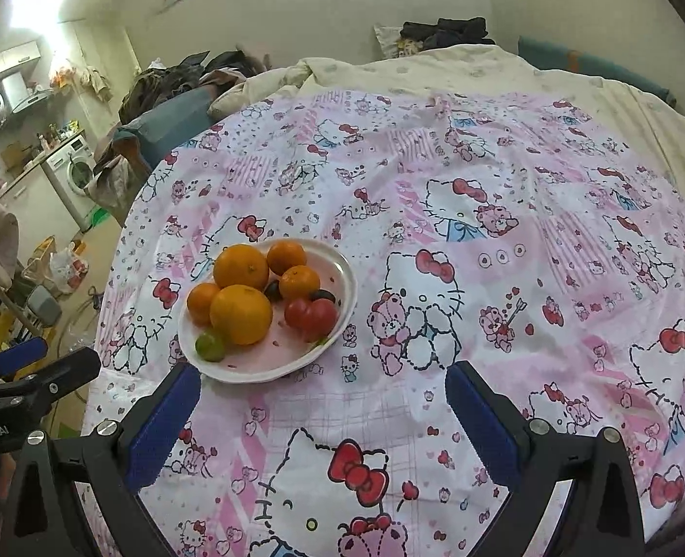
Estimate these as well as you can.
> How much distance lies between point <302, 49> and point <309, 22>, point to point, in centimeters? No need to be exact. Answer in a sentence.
The Euclidean distance from point <302, 49> to point <309, 22> measures 17 cm.
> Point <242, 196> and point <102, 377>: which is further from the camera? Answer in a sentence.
Between point <242, 196> and point <102, 377>, the object deeper in the scene is point <242, 196>.
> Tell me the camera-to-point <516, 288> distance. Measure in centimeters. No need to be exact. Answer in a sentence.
Point <516, 288> is at a depth of 26 cm.
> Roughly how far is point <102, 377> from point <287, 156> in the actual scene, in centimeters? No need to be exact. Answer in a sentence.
A straight line from point <102, 377> to point <287, 156> would be 48 cm long.
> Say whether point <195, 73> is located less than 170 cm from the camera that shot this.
Yes
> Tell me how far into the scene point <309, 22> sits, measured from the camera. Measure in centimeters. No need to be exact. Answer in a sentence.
Along the camera's viewing axis, point <309, 22> is 110 cm out.
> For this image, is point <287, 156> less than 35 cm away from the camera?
No
